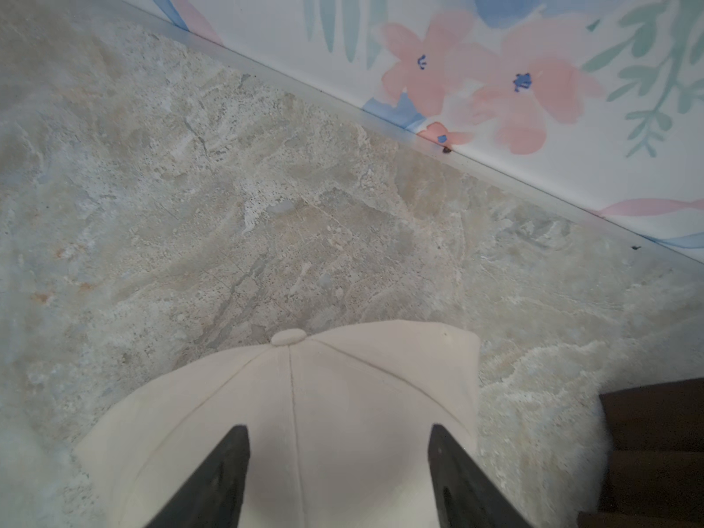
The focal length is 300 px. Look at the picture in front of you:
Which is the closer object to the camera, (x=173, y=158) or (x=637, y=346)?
(x=173, y=158)

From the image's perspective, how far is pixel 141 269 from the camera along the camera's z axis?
188mm

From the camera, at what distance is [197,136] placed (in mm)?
212

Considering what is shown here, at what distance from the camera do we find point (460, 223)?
238 mm

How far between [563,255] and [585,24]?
0.488 ft

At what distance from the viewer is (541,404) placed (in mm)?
222

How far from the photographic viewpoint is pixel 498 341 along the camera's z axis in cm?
22.5

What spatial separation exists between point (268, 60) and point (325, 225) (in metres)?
0.144

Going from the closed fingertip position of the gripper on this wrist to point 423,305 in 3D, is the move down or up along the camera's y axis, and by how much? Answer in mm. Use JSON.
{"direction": "up", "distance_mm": 23}

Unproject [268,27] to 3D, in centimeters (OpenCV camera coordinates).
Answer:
(-6.4, -16.8, 22.4)

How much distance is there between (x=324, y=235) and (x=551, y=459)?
22.1cm

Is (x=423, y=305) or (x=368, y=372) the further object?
(x=423, y=305)

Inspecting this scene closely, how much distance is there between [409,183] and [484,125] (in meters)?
0.074

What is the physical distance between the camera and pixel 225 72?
0.742 feet

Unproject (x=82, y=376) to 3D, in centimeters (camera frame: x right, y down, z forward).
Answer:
(-16.4, 6.4, 17.1)

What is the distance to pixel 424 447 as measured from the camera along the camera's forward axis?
107 millimetres

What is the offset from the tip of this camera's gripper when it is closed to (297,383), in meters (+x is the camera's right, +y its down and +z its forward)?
(-0.017, -0.009, 0.016)

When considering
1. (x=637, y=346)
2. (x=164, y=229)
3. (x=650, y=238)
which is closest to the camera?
(x=164, y=229)

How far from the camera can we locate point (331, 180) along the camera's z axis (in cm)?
22.5

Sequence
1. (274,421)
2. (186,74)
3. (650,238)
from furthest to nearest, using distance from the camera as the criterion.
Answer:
(650,238) > (186,74) > (274,421)

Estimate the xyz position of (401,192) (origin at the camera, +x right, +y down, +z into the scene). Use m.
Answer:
(0.038, -0.052, 0.234)

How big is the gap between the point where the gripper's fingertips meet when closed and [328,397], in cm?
1.6

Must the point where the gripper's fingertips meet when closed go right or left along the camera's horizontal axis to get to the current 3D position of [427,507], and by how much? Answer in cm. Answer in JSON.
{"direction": "right", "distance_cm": 3.0}

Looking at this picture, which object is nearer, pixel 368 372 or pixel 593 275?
pixel 368 372

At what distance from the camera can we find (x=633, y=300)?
0.254 meters

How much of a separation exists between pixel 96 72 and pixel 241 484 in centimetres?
27.4

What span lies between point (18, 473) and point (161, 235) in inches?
5.82
